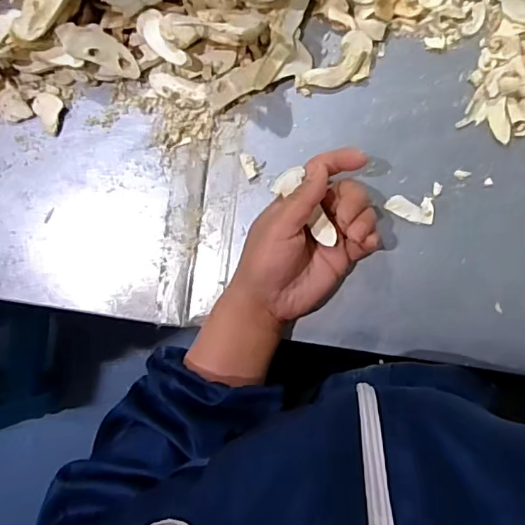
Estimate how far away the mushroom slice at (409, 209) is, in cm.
42.4
